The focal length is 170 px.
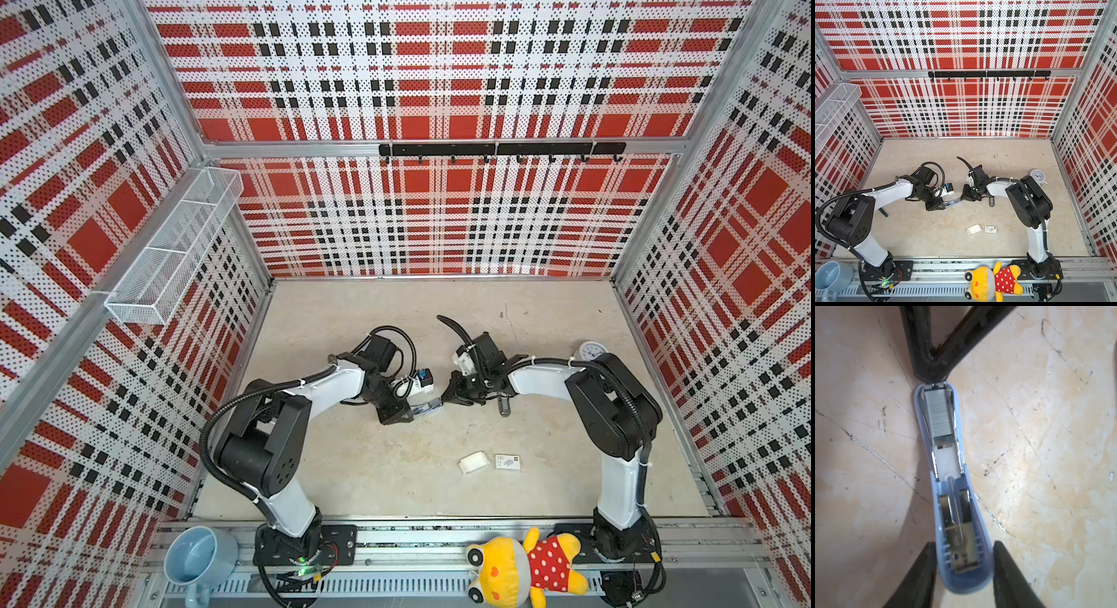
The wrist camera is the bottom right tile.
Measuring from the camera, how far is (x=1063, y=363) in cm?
13.3

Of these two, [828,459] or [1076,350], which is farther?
[1076,350]

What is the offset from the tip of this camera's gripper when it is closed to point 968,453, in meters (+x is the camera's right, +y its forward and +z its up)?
(0.004, 0.027, 0.052)

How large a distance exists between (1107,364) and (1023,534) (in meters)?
0.146

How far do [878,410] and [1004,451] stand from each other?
0.091 metres

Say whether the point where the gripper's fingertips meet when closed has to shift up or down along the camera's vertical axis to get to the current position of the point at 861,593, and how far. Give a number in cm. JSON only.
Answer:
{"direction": "down", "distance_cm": 3.3}

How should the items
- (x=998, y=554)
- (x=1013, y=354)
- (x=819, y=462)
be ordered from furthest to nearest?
(x=1013, y=354)
(x=819, y=462)
(x=998, y=554)

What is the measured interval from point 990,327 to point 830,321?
0.339ft

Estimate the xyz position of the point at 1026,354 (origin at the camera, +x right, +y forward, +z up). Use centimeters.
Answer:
(4.5, 12.8, 7.2)

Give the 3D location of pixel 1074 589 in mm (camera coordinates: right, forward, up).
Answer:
(86, 138, -99)

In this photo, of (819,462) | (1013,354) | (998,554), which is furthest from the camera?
(1013,354)

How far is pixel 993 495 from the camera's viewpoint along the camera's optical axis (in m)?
0.125

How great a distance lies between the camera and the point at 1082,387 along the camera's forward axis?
0.447 feet

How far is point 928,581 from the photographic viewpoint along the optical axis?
0.269 feet

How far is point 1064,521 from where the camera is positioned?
13.5cm

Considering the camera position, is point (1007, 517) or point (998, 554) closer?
point (998, 554)

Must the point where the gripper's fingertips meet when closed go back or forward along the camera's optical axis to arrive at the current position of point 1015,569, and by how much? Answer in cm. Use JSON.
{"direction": "back", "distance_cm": 2.2}

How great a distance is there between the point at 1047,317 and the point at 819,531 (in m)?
0.212

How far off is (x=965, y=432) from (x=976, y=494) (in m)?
0.043

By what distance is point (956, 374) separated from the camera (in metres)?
0.119

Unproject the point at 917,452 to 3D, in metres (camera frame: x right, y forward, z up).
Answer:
(-0.033, 0.115, 0.003)

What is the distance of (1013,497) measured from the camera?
0.127 m

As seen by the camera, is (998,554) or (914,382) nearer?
(998,554)

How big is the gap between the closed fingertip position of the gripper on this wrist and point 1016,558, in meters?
0.056

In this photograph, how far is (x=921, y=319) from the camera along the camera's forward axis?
3.05 inches

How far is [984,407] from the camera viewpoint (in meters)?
0.123

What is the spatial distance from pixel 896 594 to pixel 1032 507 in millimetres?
102
